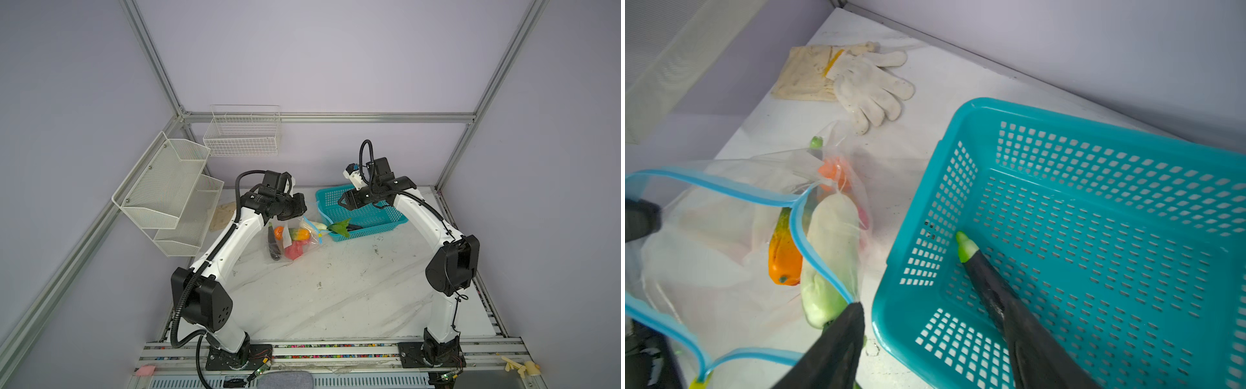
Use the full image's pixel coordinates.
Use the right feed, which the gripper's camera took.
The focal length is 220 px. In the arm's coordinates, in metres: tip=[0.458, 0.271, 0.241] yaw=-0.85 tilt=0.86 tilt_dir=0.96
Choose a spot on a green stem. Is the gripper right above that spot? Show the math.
Green stem: pixel (967, 248)
Spot straight below the gripper: (973, 286)
Gap right in the picture: about -0.001 m
Gap up in the picture: about 0.044 m
Picture right, in the arm's axes = (cos(yaw), sin(yaw)) = (cos(-0.85), sin(-0.85)) = (0.660, -0.751)
Picture up, in the arm's axes = (-sin(yaw), cos(yaw)) = (0.751, 0.660)
Move = gap right * picture right + gap up * picture up = -0.001 * (0.660, -0.751) + 0.044 * (0.751, 0.660) = (0.032, 0.030) m
Target = tip + move = (0.458, 0.271) + (0.032, 0.030) = (0.490, 0.301) m
Distance to move = sqrt(0.032^2 + 0.030^2) = 0.044 m
Lined up (within 0.02 m)? 0.044 >= 0.02, so no
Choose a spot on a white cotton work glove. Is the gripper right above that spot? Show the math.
White cotton work glove: pixel (873, 87)
Spot straight below the gripper: (973, 286)
Gap right in the picture: about -0.166 m
Gap up in the picture: about 0.337 m
Picture right, in the arm's axes = (cos(yaw), sin(yaw)) = (cos(-0.85), sin(-0.85)) = (0.660, -0.751)
Picture up, in the arm's axes = (-sin(yaw), cos(yaw)) = (0.751, 0.660)
Move = gap right * picture right + gap up * picture up = -0.166 * (0.660, -0.751) + 0.337 * (0.751, 0.660) = (0.144, 0.347) m
Target = tip + move = (0.458, 0.271) + (0.144, 0.347) = (0.602, 0.618) m
Distance to move = sqrt(0.144^2 + 0.347^2) = 0.376 m
Lined up (within 0.02 m)? 0.376 >= 0.02, so no
